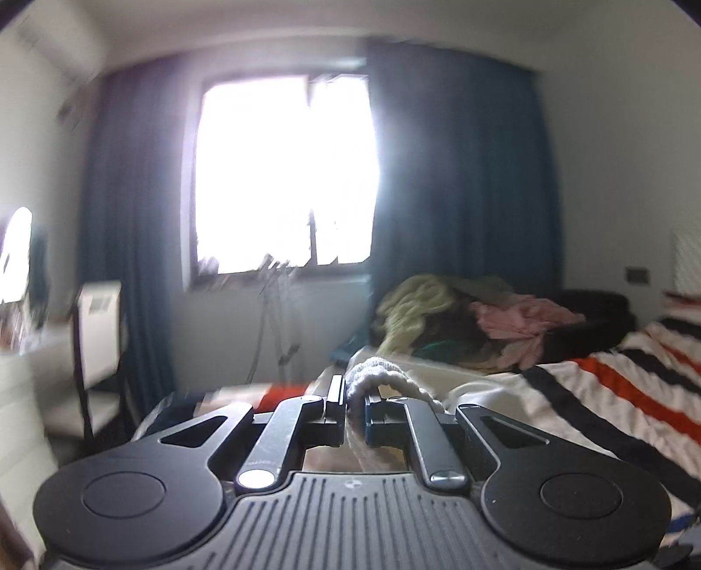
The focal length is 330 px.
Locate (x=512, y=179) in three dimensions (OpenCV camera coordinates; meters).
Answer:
(1.041, -0.843, 1.876)

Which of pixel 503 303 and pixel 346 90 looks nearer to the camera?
pixel 503 303

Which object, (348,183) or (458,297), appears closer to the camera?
(458,297)

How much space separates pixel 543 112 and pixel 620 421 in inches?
93.95

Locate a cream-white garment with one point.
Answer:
(380,372)

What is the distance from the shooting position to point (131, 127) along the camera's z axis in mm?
1513

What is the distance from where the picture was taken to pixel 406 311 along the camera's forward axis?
61.09 inches

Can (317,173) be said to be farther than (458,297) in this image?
Yes

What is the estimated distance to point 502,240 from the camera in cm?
190.3

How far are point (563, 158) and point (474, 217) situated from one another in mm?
898

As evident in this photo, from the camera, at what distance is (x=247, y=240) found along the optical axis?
192.0 centimetres

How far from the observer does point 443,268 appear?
184.9 centimetres

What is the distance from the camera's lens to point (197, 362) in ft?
5.814

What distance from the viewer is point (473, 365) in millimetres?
1376

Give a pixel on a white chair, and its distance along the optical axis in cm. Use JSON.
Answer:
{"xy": [97, 319], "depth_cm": 105.7}

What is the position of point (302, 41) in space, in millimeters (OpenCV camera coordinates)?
(-358, -1798, 1663)

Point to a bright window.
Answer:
(285,176)

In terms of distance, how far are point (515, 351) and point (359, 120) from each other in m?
1.678

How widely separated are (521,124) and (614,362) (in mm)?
1890

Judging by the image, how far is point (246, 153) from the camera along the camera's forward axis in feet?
6.100
